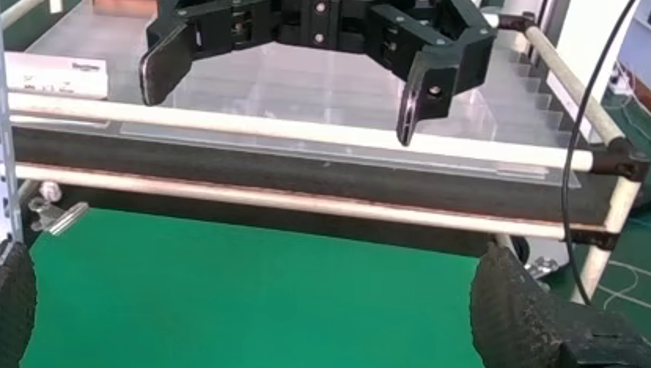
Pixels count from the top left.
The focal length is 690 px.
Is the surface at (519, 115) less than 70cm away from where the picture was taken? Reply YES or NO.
NO
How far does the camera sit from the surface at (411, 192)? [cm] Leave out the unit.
99.7
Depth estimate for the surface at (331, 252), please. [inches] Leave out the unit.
31.7
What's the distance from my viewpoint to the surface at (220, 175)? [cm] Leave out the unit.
99.0
